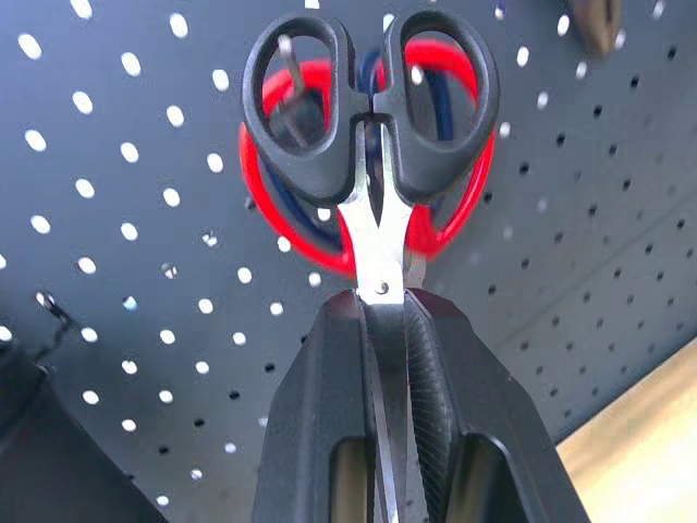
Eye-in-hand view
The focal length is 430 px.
Quick one: depth of the small black-handled scissors @ (x=371, y=116)? I need it in inches. Digits only.
3.8
which is deeper the point at (x=488, y=308) or the point at (x=204, y=196)
point at (x=488, y=308)
Estimate how far from the lens the point at (x=164, y=399) is. I need it in inches. Digits only.
8.2
Which has more distance from the camera: the point at (x=123, y=219) or the point at (x=643, y=258)?
point at (x=643, y=258)
I want to know how far the point at (x=474, y=293) is from the camera. I need it in inches. Digits only.
8.9
Find the depth of the point at (x=494, y=210). I need it in inches. Digits only.
8.2
Distance, the small black-handled scissors @ (x=371, y=116) to the point at (x=123, y=219)? I need it in inches. Digits only.
4.7
